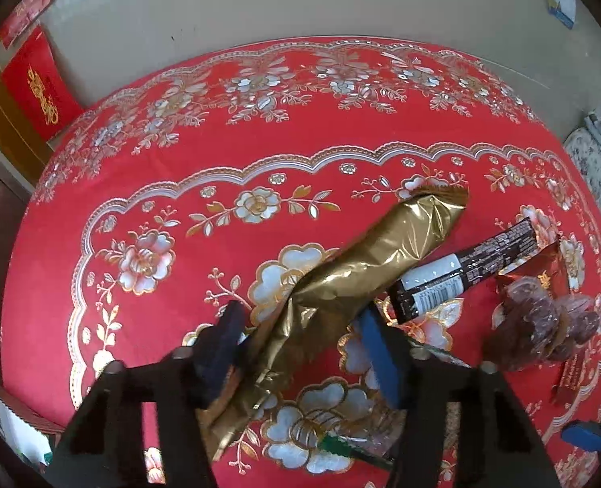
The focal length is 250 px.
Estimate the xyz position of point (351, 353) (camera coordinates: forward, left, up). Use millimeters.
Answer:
(116, -26, -56)

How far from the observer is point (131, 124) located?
8.77 inches

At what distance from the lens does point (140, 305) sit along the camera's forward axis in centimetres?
12.9

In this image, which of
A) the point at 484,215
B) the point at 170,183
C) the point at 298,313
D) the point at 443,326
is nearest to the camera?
the point at 298,313

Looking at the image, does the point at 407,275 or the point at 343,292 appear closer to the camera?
the point at 343,292

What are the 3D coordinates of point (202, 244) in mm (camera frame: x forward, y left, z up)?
(146, 61, 0)

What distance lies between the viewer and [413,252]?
0.10 m

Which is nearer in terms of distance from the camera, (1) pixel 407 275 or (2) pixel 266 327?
(2) pixel 266 327

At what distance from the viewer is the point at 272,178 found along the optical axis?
166mm

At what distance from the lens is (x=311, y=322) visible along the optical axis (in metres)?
0.09

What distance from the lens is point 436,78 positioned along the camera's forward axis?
0.24 meters

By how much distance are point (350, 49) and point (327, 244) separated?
32.0 cm

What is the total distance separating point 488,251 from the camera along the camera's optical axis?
12.4cm

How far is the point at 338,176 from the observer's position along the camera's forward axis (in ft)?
0.54

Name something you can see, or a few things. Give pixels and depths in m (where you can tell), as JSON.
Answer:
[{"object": "long gold foil packet", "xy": [367, 276], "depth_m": 0.097}, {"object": "folded cloth", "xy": [600, 156]}, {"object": "black bar", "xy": [468, 276], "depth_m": 0.119}, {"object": "red floral cloth", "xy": [183, 180], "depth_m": 0.171}]

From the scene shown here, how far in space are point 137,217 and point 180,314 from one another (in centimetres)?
8.8

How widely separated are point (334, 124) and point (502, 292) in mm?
184

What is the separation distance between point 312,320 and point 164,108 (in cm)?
28.4
